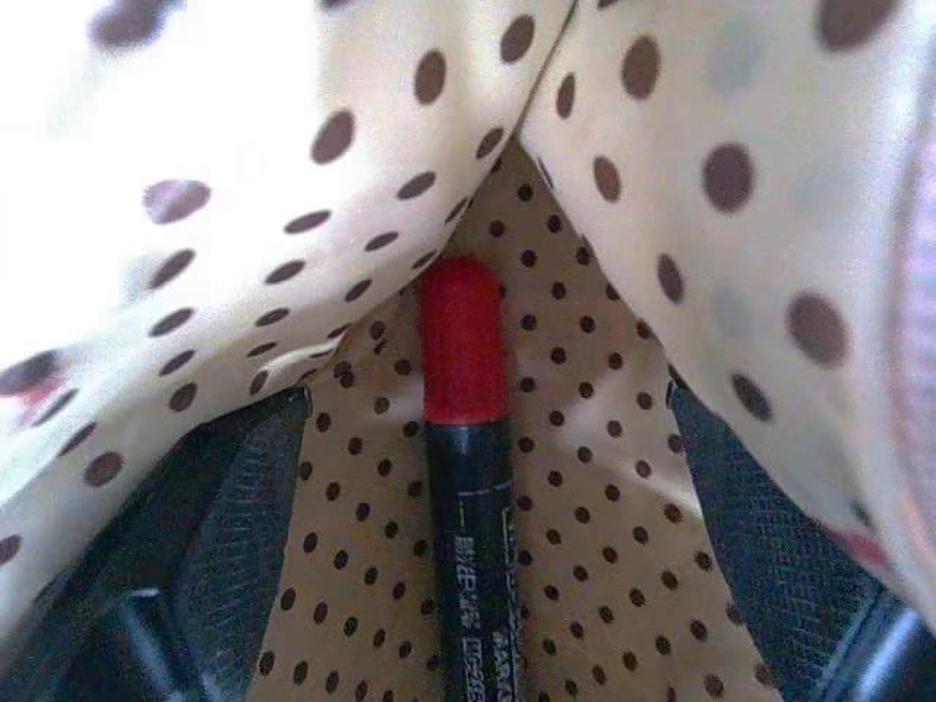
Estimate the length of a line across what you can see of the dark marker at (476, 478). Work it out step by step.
True size ≈ 1.7 cm
Endpoints: (429, 481), (511, 477)
Size in pixels = sqrt((511 - 429)^2 + (481 - 477)^2) = 82 px
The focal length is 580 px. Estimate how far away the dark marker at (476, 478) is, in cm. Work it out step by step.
Distance from the camera = focal length * true size / size in pixels = 580 * 1.7 / 82 = 12.0 cm
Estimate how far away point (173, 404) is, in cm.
6.8
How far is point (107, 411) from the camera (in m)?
0.06
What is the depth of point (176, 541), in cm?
6.1
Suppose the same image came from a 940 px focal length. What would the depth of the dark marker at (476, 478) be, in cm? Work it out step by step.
Distance from the camera = focal length * true size / size in pixels = 940 * 1.7 / 82 = 19.5 cm
